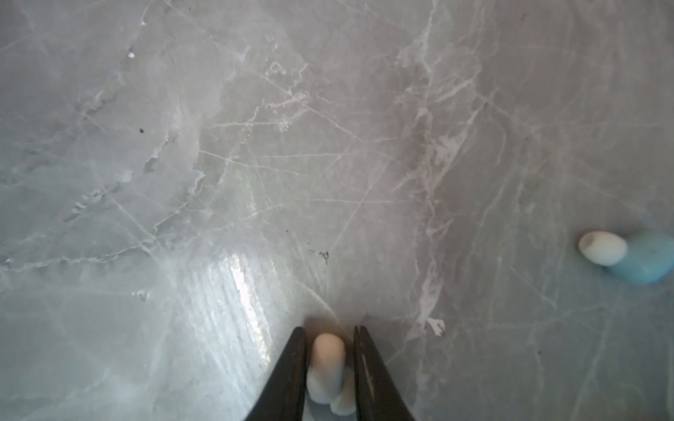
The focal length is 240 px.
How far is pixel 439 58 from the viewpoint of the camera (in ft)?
0.357

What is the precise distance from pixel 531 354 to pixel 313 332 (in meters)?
0.088

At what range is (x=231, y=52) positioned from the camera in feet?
0.370

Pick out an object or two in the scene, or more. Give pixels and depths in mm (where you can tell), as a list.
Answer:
- grey marble table (255, 146): 108 mm
- white earbud (326, 360): 89 mm
- light blue earbud (645, 262)

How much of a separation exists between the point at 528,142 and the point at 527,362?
0.086m

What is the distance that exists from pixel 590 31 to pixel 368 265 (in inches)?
5.60

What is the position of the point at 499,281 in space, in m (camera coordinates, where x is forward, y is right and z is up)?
(0.098, 0.071, -0.030)

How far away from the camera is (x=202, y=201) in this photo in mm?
106

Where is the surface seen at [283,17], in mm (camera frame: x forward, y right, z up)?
(114, -22, 84)

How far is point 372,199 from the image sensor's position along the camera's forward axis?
0.339ft

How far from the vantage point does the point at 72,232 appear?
10.7cm

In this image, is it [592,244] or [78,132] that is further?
[78,132]

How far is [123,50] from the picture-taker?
0.378 feet

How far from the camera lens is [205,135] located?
10.9 cm

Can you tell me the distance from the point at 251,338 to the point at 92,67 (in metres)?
0.143

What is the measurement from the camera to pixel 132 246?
0.105 m
